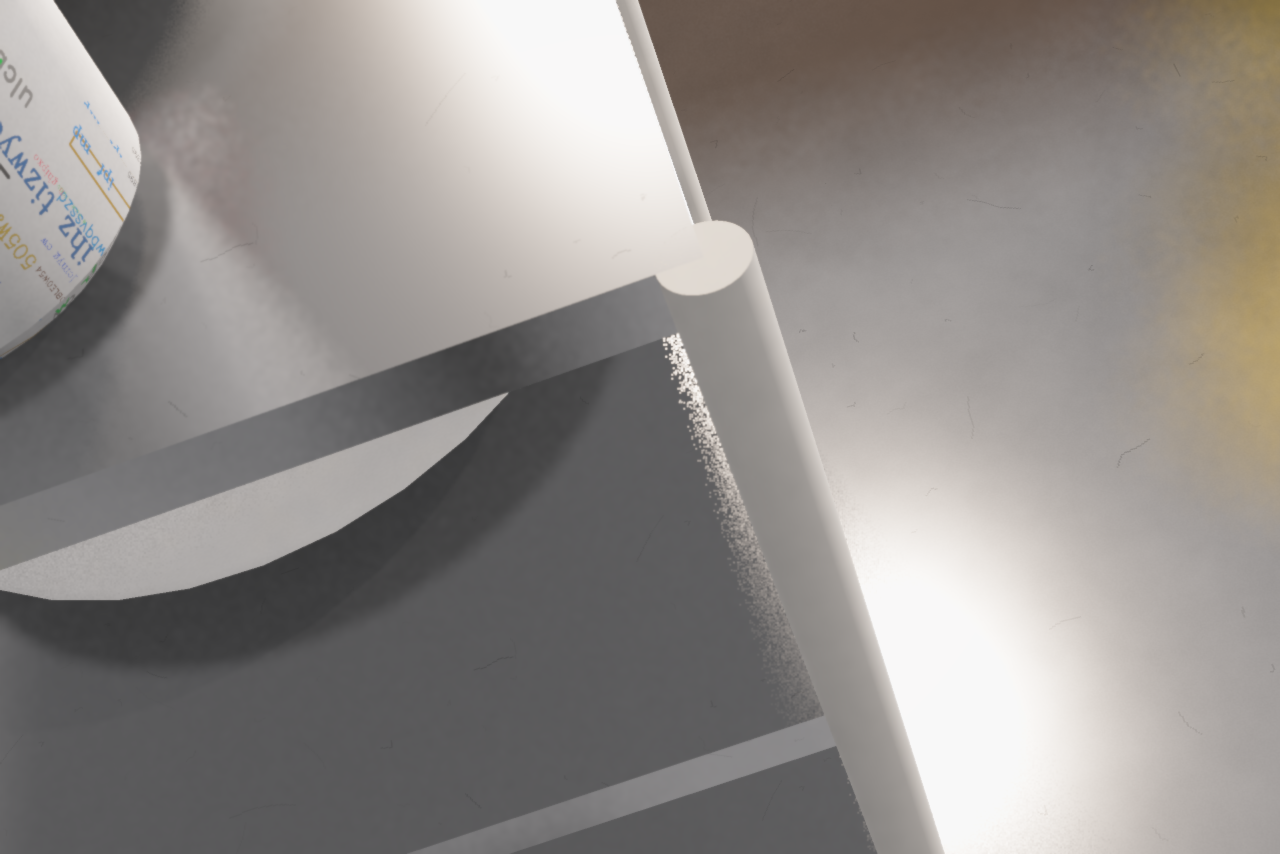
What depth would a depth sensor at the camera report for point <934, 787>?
~65.1 centimeters
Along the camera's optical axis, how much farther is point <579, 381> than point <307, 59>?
~11.9 centimeters
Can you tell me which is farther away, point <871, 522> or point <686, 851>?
point <871, 522>
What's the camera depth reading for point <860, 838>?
~48.5 centimeters
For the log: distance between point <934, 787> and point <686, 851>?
~18.4 centimeters
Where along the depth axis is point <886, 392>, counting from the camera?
~77.8 centimeters
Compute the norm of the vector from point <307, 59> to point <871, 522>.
~46.2 centimeters
